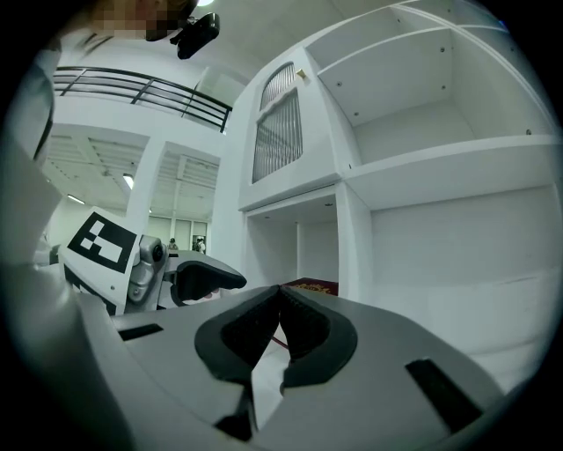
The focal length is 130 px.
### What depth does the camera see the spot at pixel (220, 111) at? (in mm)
about 1851 mm

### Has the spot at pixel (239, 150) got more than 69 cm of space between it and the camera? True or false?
true

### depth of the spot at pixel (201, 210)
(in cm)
about 408.1 cm

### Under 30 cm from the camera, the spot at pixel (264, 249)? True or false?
false

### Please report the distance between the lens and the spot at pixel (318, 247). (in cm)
about 45.3 cm

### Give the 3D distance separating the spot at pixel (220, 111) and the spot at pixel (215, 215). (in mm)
about 2005 mm

